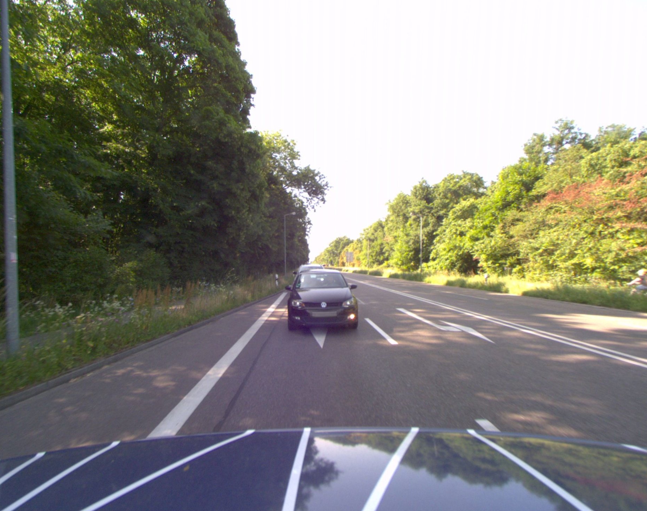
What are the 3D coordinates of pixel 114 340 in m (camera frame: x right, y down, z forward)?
(-4.00, 1.60, 5.77)

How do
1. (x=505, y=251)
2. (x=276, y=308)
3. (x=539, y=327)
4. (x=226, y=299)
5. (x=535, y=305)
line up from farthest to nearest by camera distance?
(x=505, y=251), (x=535, y=305), (x=276, y=308), (x=226, y=299), (x=539, y=327)

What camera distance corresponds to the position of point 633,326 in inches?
360

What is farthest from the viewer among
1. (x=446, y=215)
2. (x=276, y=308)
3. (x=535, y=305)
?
(x=446, y=215)

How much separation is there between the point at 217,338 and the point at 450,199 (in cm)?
4941

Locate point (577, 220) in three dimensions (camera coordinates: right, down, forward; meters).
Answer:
(17.35, -2.38, 23.07)

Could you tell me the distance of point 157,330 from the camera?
6.94 meters

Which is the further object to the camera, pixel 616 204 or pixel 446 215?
pixel 446 215

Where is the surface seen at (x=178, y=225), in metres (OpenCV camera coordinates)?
(-7.16, -1.47, 15.21)

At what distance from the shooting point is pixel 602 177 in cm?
2284

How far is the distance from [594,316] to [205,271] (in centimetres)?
1930

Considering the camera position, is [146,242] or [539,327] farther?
[146,242]

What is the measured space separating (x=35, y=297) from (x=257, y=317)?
7030 millimetres

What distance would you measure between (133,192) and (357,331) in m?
14.8

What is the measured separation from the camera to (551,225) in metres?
26.7

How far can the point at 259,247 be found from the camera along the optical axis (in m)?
30.3

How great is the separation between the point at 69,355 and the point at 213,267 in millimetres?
16538

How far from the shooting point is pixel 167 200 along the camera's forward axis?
15.5 m

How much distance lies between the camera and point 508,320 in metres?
9.53

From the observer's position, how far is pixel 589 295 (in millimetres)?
13835

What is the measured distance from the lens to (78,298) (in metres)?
9.53

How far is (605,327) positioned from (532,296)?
8398mm

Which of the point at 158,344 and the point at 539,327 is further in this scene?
the point at 539,327
